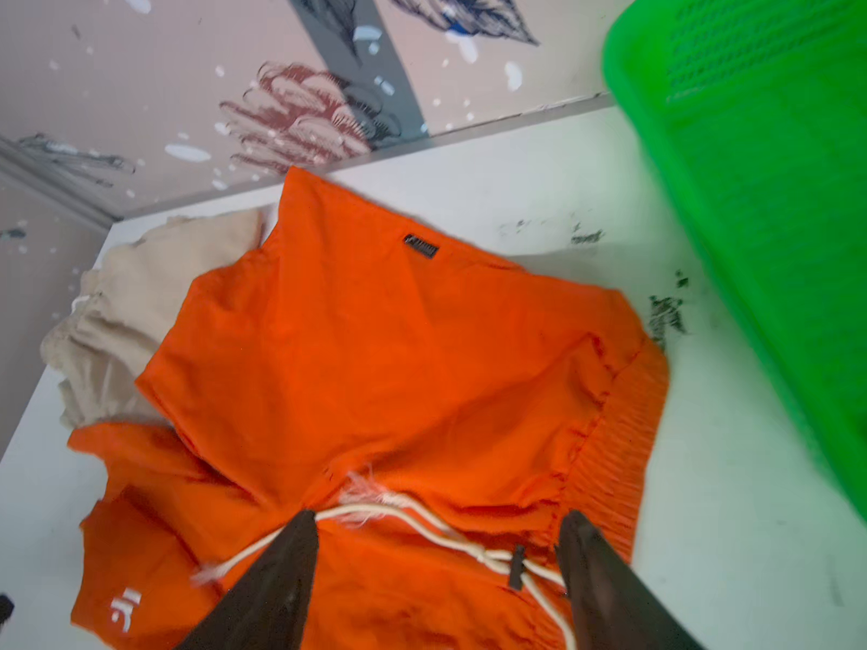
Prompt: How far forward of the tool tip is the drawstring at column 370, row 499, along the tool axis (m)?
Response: 0.128 meters

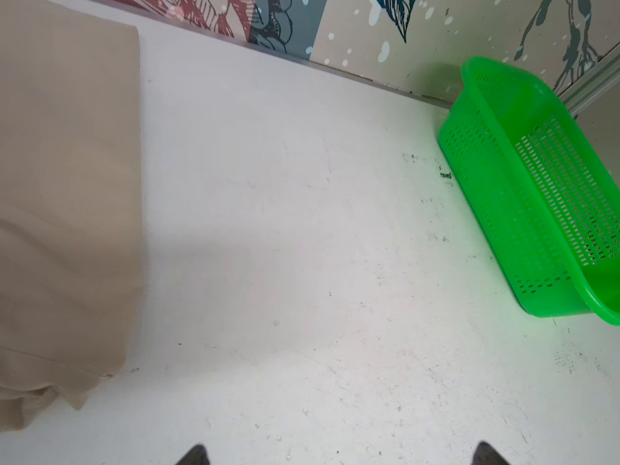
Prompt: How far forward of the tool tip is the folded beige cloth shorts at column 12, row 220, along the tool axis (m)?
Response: 0.132 meters

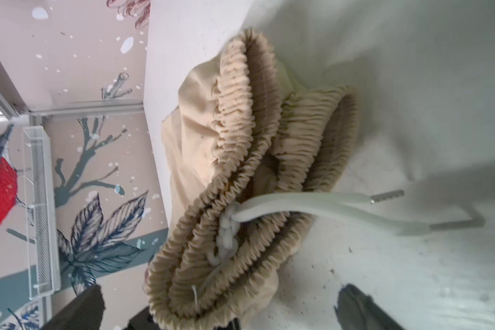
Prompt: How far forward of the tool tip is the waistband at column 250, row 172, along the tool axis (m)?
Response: 0.038 meters

